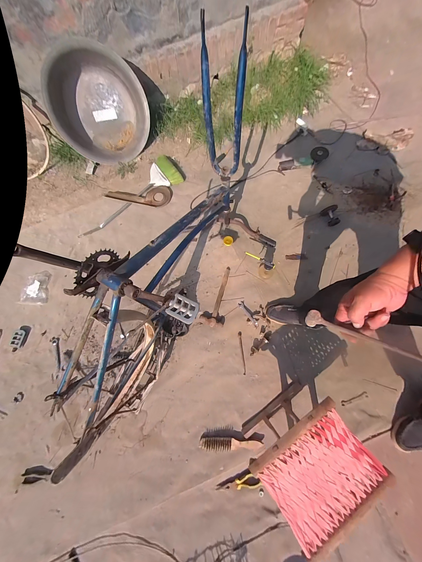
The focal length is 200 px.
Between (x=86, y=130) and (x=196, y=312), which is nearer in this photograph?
(x=196, y=312)

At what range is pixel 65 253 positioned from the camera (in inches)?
46.67

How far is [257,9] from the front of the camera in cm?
131.5

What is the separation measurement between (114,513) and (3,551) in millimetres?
411

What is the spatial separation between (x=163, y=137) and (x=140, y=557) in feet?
7.310

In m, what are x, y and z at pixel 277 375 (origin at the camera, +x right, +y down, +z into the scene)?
(0.304, 0.434, 0.910)

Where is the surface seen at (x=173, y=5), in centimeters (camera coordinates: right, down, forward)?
(-22.4, -165.3, 119.0)

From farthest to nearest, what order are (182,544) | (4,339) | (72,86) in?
(72,86) → (4,339) → (182,544)

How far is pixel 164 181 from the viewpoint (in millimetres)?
1304

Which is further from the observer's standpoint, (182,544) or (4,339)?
(4,339)

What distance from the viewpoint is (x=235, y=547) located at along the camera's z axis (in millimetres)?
730

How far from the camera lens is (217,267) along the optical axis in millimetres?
1111

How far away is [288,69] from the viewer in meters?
1.515

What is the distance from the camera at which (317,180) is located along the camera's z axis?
3.912ft

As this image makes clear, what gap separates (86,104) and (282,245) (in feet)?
5.238

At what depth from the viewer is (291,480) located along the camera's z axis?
562mm

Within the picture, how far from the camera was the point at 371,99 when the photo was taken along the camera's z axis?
1.297m

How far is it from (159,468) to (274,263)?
1.065 meters

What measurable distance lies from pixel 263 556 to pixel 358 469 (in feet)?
1.744

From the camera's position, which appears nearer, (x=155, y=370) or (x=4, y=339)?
(x=155, y=370)

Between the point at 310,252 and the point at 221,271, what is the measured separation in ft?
1.598

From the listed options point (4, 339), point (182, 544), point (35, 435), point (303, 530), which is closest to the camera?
point (303, 530)

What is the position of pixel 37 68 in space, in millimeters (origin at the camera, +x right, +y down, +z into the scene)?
(-992, -1216, 1137)
